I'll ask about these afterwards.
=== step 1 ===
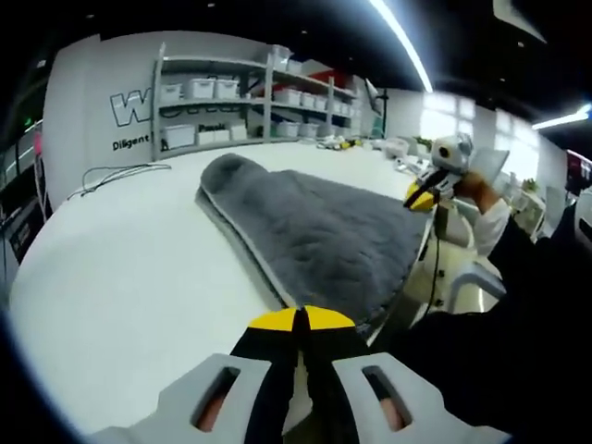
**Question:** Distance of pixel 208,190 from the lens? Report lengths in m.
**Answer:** 0.33 metres

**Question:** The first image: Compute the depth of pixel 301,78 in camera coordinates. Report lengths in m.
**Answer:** 2.57 metres

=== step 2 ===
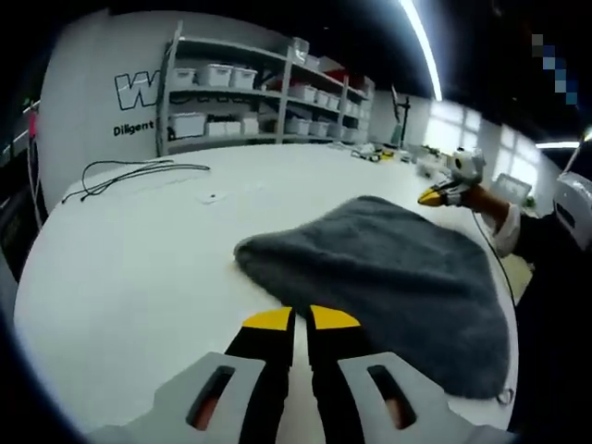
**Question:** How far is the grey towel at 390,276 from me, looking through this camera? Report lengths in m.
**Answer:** 0.20 metres

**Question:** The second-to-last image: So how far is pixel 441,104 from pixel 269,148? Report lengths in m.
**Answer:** 5.66 metres

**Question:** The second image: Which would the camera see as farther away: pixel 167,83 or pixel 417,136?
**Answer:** pixel 417,136

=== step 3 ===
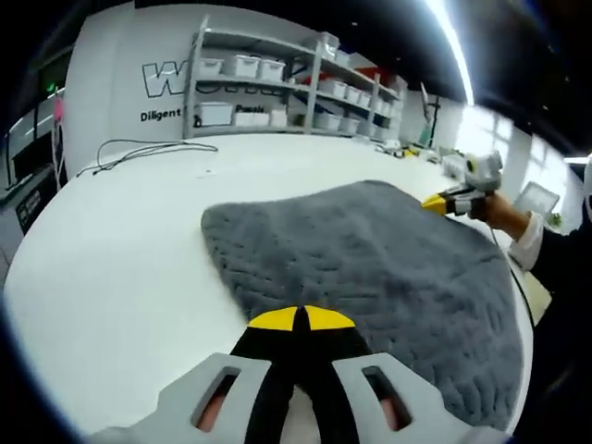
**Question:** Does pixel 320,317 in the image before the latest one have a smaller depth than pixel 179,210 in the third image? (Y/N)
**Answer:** Y

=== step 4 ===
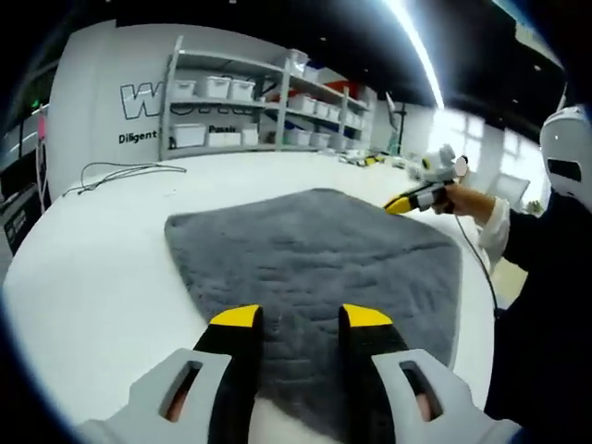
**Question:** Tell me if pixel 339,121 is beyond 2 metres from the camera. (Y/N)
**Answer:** Y

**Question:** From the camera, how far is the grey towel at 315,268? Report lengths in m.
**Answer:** 0.18 metres

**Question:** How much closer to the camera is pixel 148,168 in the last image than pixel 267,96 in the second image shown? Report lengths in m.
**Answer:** 1.45 metres

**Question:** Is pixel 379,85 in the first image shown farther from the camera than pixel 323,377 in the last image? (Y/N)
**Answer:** Y

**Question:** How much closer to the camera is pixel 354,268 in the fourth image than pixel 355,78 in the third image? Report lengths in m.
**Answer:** 2.46 metres

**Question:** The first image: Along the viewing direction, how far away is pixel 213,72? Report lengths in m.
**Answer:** 1.99 metres

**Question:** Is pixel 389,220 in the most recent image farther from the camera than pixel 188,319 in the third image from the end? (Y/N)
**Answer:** Y

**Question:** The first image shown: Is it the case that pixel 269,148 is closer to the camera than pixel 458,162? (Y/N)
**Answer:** N

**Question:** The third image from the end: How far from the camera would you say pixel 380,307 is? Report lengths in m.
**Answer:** 0.16 metres

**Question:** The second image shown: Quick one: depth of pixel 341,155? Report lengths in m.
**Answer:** 1.07 metres

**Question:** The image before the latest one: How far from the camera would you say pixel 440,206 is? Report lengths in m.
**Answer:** 0.29 metres

